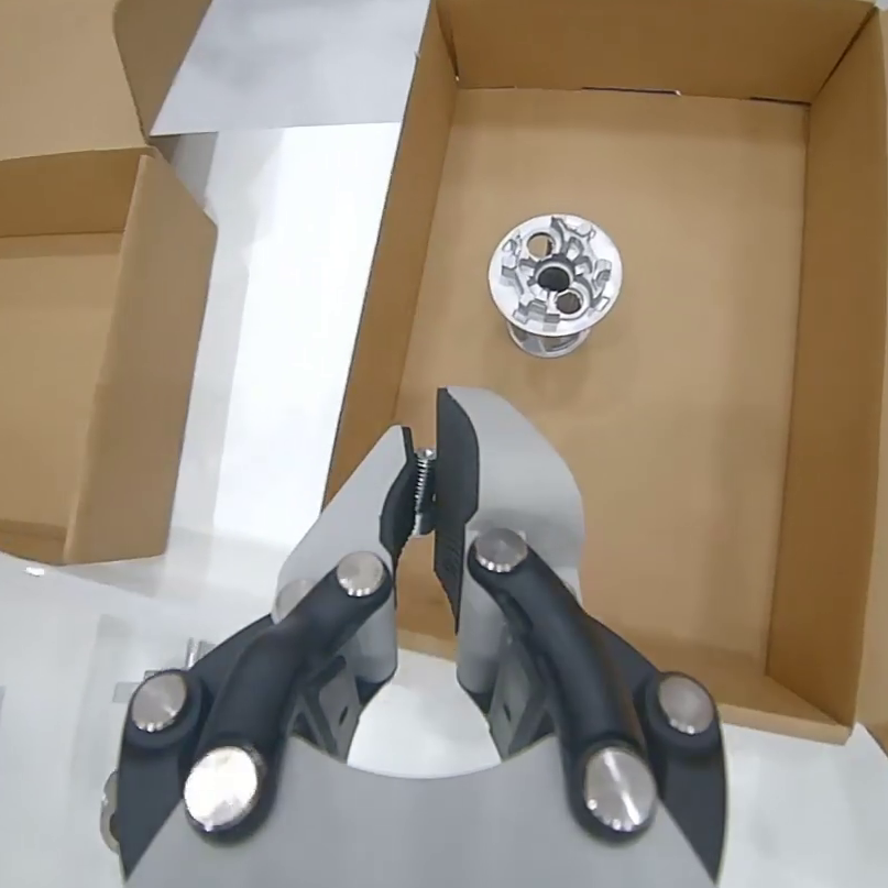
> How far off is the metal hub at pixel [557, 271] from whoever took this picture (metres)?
It's 0.246 m away.
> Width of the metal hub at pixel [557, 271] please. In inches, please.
About 2.3 in.
